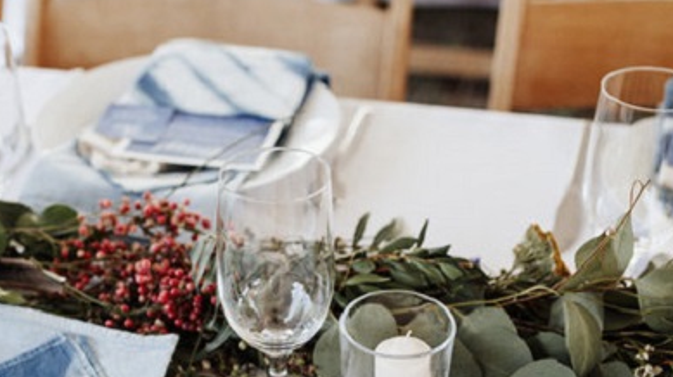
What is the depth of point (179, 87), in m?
1.287
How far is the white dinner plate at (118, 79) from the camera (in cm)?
135.2
